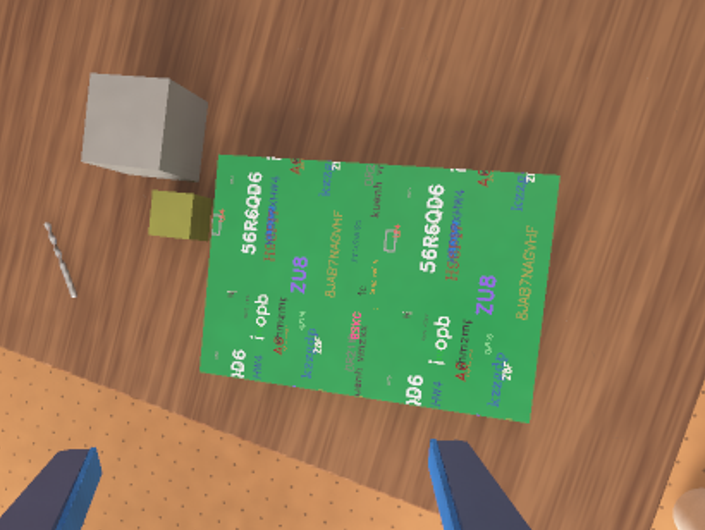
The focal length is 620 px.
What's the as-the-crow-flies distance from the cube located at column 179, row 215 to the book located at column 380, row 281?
roughly 15.1 cm

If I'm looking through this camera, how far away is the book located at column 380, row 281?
About 41.4 cm from the camera.

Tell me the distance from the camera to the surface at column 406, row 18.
The depth is 44.1 cm.

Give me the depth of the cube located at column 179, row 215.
43.9 cm from the camera.

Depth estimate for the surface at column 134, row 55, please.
The depth is 48.2 cm.

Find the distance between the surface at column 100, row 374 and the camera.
I'd estimate 48.7 cm.

